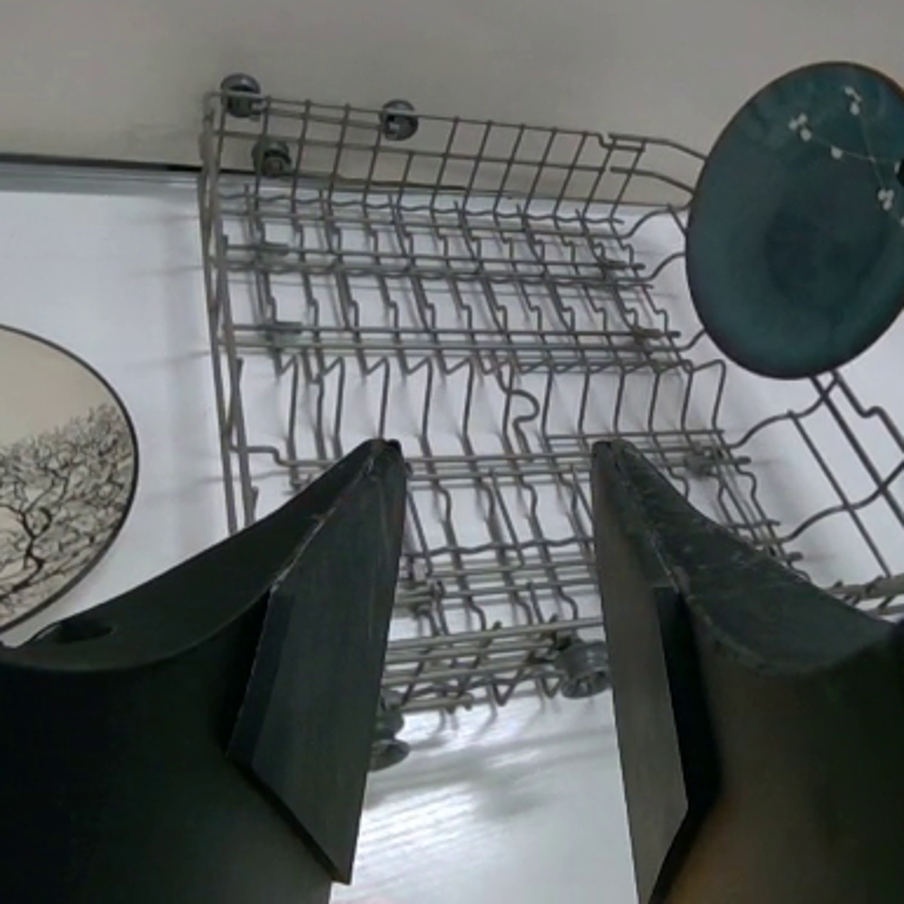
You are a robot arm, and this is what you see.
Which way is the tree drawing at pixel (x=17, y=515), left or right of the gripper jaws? Left, judging by the image.
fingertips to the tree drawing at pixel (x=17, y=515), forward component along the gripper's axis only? I'd say 0.150 meters.
